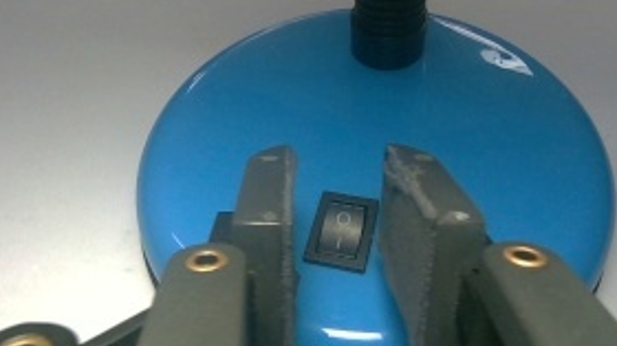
From where the picture was taken, the black switch seen at column 344, row 219 is about 0.117 m away.
The width across the black switch seen at column 344, row 219 works out to 0.014 m.
